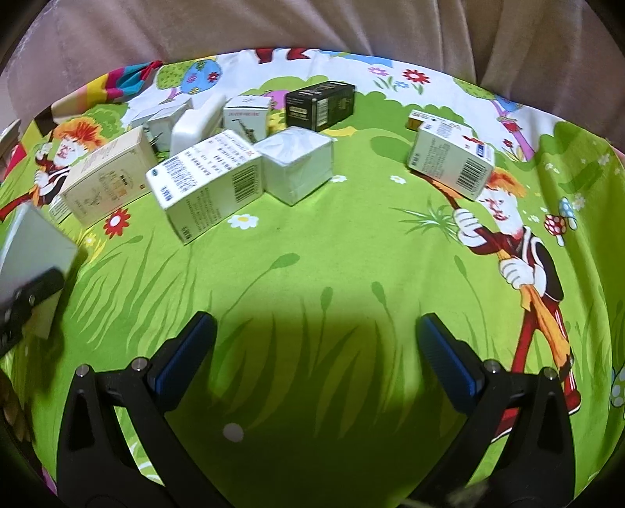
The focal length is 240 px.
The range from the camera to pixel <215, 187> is 5 inches.
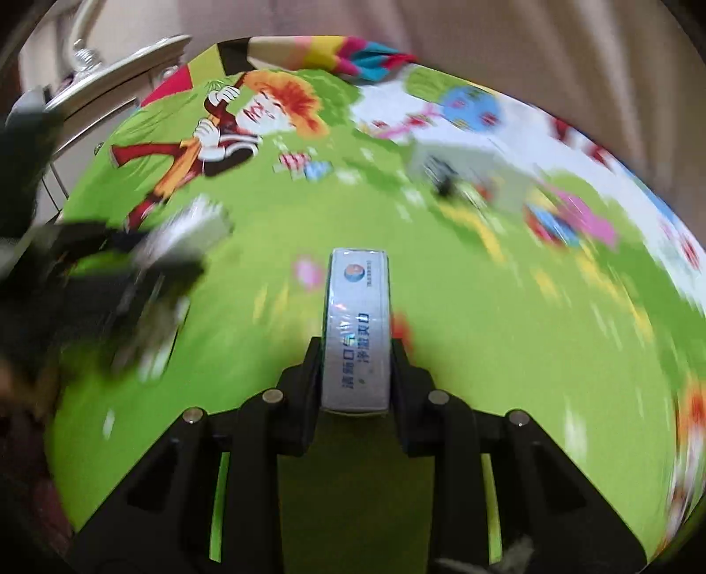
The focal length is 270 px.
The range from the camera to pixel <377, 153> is 11 inches.
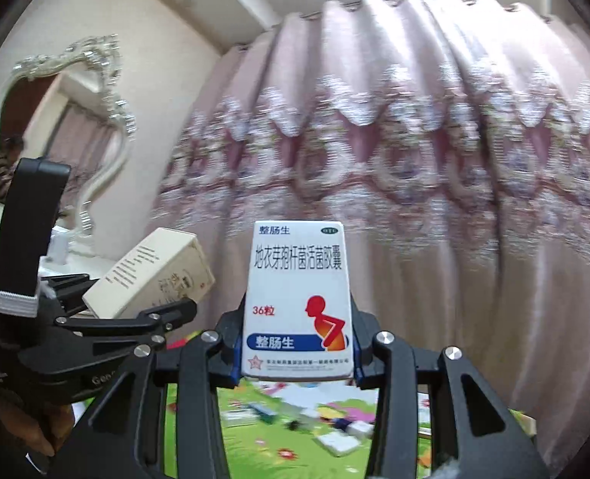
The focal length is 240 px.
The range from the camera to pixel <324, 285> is 4 inches.
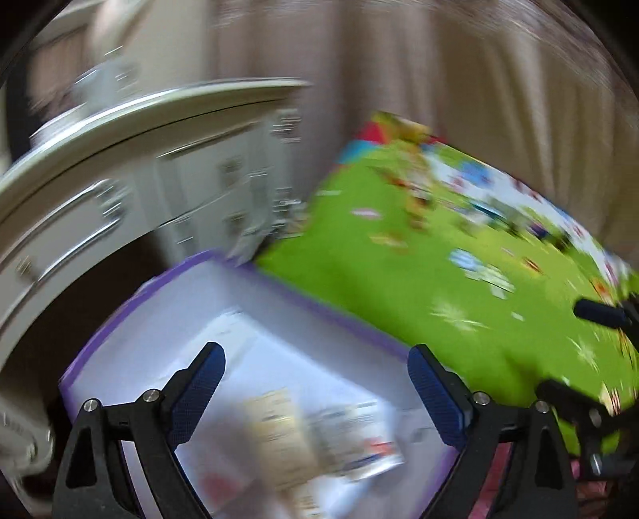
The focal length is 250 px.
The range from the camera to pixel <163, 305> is 10 inches.
